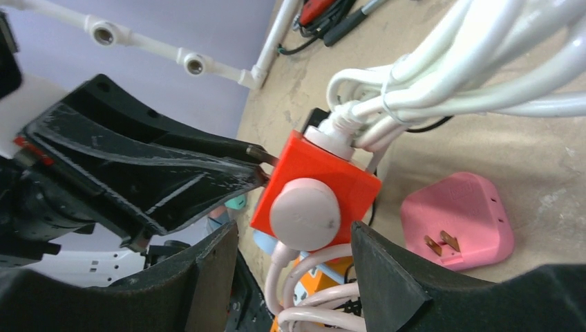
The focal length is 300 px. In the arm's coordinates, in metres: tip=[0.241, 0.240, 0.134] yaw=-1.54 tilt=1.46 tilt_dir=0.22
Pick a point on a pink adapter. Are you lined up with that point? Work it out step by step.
Pink adapter: pixel (457, 226)
Where the gripper would land if lowered vertically: (314, 227)
Offset right in the picture ≈ 0.018 m
Offset up in the picture ≈ 0.011 m
Picture right, in the arm's axes = (cos(yaw), sin(yaw)) = (cos(-1.54), sin(-1.54)) = (0.031, -1.000)
Picture up, in the arm's axes = (-sin(yaw), cos(yaw)) = (1.000, 0.031)
Move = offset right × picture right + offset up × picture up = 0.018 × (0.031, -1.000) + 0.011 × (1.000, 0.031) = (0.012, -0.018) m
Goal = tip + move = (0.241, 0.240) + (0.012, -0.018) = (0.253, 0.222) m
Length of the move = √(0.012² + (-0.018)²) = 0.022 m
Lined up (within 0.02 m)? 0.022 ≥ 0.02, so no
